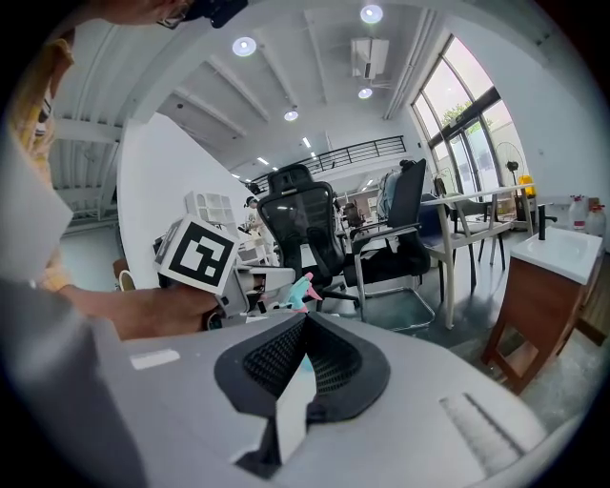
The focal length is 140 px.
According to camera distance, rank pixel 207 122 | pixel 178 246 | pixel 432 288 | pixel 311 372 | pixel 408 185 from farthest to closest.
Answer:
pixel 207 122 → pixel 432 288 → pixel 408 185 → pixel 311 372 → pixel 178 246

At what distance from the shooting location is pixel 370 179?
527.3 centimetres

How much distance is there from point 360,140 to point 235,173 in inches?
221.45

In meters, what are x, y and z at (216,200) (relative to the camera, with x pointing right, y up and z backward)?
(-1.856, 0.855, -2.604)

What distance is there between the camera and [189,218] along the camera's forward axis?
0.112 meters

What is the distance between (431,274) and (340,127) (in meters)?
5.755

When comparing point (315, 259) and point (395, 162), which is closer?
point (315, 259)

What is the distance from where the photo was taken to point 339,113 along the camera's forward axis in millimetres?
4289

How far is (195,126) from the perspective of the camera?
3.650 metres

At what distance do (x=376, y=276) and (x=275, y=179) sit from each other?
2.716 feet

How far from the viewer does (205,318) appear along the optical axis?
0.139 meters

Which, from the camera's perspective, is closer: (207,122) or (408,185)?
(408,185)

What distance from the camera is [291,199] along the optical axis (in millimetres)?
876

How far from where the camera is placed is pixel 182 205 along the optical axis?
1976 millimetres

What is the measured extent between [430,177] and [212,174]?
6028mm

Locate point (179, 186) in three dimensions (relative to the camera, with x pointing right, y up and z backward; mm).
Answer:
(-2236, 981, -1932)

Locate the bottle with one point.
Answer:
[296, 290]

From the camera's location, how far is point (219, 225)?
4.394ft
